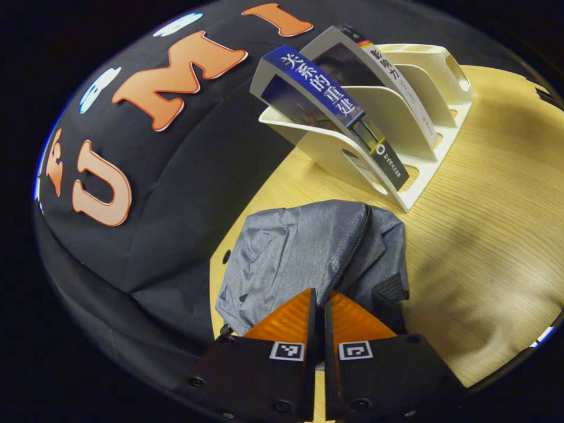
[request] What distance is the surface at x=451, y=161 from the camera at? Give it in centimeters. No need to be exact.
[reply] about 16 cm
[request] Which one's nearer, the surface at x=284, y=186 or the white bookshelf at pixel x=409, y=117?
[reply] the white bookshelf at pixel x=409, y=117
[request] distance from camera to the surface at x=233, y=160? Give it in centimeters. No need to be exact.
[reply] about 57 cm
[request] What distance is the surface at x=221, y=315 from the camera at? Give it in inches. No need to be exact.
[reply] about 13 in
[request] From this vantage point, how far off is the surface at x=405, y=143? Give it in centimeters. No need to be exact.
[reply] about 21 cm
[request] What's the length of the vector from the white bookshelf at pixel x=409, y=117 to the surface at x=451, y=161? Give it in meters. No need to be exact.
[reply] about 0.09 m
